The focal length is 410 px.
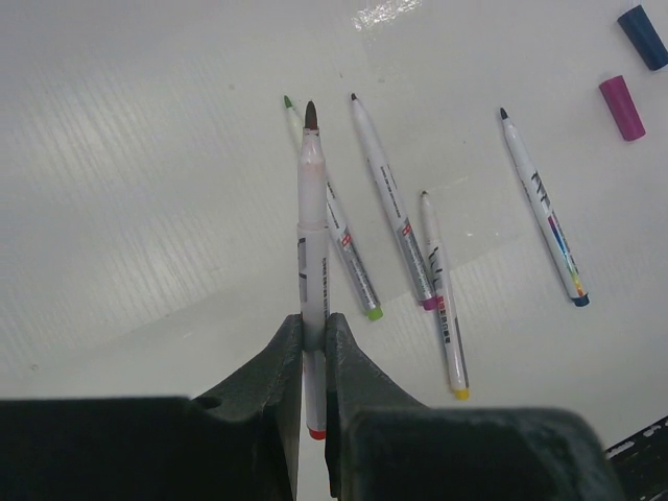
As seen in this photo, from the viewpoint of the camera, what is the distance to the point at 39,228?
211 millimetres

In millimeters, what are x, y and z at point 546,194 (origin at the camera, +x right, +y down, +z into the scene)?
(126, -36, 246)

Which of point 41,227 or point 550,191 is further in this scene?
point 550,191

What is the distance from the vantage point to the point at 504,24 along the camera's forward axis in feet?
0.787

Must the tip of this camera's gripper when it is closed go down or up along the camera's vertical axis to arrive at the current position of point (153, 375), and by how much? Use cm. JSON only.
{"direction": "down", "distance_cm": 4.3}

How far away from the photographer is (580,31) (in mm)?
248

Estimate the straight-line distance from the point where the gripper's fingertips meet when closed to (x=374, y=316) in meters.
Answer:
0.093

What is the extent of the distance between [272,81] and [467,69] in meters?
0.114

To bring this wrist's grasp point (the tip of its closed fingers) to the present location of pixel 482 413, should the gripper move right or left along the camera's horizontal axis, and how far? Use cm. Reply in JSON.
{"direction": "right", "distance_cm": 2.0}

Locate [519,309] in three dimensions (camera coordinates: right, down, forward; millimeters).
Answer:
(115, 35, 258)

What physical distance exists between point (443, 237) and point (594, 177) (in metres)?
0.109

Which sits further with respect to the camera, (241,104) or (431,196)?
(431,196)

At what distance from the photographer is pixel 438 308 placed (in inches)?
9.61

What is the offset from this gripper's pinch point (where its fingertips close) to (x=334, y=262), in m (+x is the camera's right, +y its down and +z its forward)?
(0.005, -0.020, 0.089)

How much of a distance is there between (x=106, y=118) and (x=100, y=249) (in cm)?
6.9

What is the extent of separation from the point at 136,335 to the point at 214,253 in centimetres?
6.3

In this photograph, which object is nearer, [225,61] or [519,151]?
[225,61]

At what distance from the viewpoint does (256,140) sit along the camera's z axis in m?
0.224

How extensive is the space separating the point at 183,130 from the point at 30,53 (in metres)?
0.081

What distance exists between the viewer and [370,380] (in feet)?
0.285

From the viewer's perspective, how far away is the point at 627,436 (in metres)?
0.281

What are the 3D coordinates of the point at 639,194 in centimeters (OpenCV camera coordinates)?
(19.8, -3.9, 26.4)

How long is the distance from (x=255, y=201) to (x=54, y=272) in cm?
11.3

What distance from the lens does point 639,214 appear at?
0.266 m

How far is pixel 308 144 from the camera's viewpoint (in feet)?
0.375
